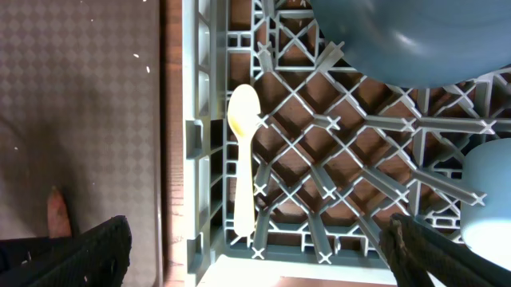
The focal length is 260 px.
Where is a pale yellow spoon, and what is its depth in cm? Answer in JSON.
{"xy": [243, 159], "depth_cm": 26.4}
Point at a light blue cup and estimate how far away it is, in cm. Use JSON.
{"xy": [491, 191], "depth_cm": 18.8}
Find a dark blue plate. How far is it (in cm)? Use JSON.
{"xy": [399, 40], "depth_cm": 17.5}
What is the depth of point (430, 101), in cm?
25.6
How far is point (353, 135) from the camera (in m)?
0.259
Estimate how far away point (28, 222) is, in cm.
33.0
